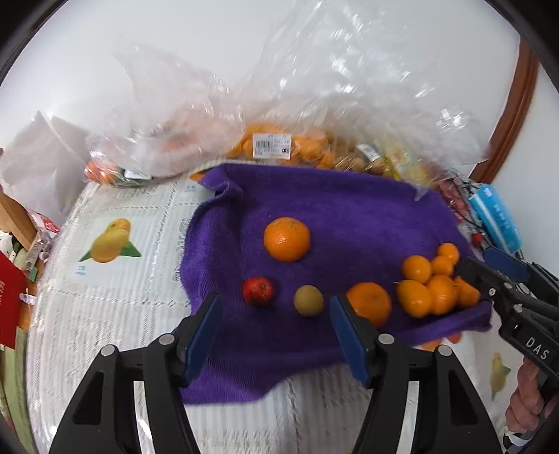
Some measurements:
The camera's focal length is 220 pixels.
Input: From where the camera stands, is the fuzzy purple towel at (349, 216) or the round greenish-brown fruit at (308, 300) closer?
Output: round greenish-brown fruit
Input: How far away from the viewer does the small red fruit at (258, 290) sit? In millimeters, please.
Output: 163
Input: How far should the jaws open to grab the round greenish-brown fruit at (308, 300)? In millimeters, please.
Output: 24
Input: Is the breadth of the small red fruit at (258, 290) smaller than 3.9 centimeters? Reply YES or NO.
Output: YES
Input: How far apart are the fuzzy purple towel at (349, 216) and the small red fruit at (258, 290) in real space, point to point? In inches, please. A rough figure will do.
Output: 6
